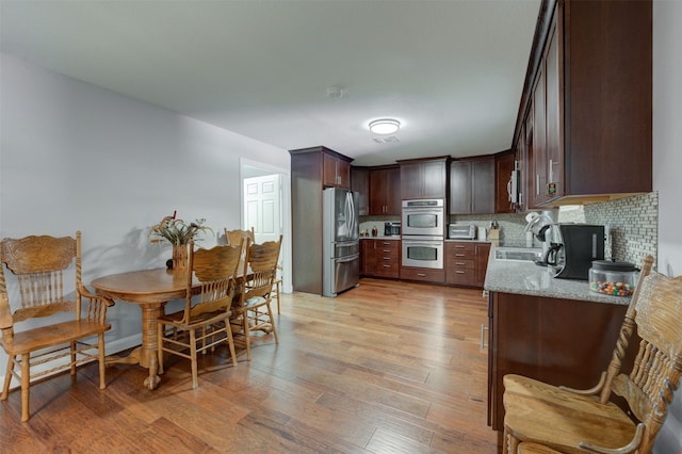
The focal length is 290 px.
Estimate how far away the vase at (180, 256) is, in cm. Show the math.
Opposite edges: (180, 244), (180, 269)
Actual size ≈ 23.1 cm
Size in the image = 269 - 244 = 25 px
Depth = focal length · actual size / size in the image = 290 · 23.1 / 25 = 268.0 cm
